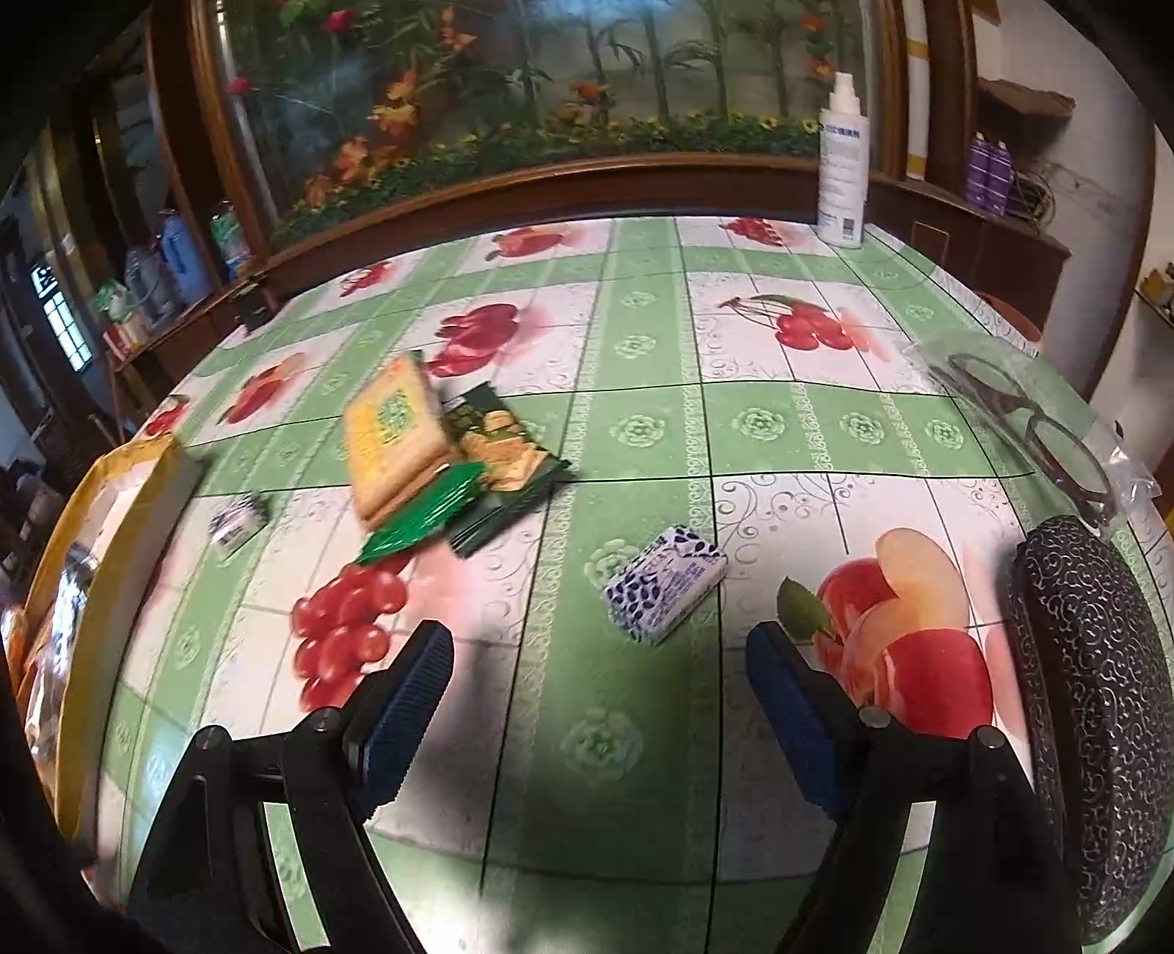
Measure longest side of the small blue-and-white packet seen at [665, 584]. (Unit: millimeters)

Roughly 36 mm at its longest.

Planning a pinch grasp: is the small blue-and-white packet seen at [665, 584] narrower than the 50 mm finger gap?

Yes.

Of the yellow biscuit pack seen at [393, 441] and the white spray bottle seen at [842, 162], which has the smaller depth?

The yellow biscuit pack, I think.

